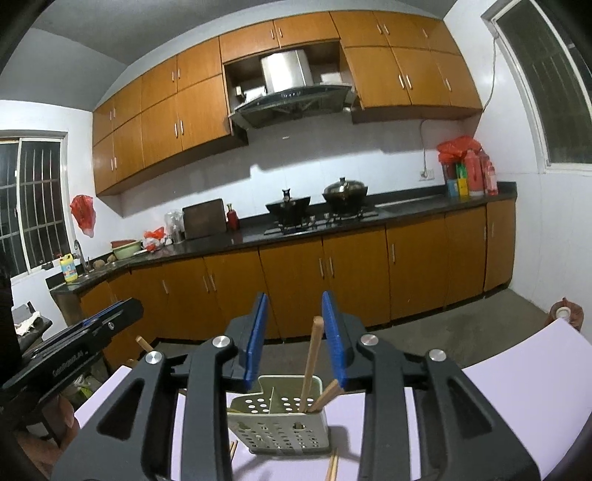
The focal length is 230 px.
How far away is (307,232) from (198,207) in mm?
1134

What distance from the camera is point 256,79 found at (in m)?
1.662

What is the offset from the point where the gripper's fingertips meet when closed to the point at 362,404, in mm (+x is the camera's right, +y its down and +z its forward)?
(118, 258, 190)

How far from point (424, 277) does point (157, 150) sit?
7.233 feet

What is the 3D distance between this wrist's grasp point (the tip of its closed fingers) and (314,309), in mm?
1367

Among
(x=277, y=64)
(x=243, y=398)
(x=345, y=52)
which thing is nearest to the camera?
(x=243, y=398)

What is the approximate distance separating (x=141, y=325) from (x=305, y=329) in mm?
1382

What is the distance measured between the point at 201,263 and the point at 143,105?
1.539 meters

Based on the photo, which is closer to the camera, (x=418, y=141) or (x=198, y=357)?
(x=198, y=357)

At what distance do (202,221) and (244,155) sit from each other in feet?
2.245

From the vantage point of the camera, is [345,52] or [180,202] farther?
[180,202]

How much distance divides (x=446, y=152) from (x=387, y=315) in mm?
1421

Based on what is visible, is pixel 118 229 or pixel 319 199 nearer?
pixel 319 199

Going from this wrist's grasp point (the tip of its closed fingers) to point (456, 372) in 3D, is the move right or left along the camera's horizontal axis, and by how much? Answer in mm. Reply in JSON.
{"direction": "right", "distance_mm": 55}

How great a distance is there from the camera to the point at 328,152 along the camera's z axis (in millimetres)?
1767

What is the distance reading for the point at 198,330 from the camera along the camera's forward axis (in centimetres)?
156.8

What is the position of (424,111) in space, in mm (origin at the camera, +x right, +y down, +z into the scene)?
(1035, -1032, 1402)

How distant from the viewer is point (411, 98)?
1.262 metres

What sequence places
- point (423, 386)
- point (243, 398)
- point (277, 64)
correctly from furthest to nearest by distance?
1. point (277, 64)
2. point (243, 398)
3. point (423, 386)

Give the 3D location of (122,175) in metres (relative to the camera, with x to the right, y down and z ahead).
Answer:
(-1.581, -0.594, 1.580)

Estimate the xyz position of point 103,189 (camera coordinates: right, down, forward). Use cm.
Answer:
(-192.1, -50.9, 163.1)

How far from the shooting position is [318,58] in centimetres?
147.8

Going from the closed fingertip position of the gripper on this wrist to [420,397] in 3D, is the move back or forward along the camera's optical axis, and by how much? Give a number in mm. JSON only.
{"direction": "back", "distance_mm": 71}

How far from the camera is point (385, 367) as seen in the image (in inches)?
2.50

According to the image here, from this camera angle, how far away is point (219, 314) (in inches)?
59.24

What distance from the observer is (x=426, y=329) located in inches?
50.24

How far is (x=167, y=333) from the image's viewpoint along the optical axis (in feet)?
5.327
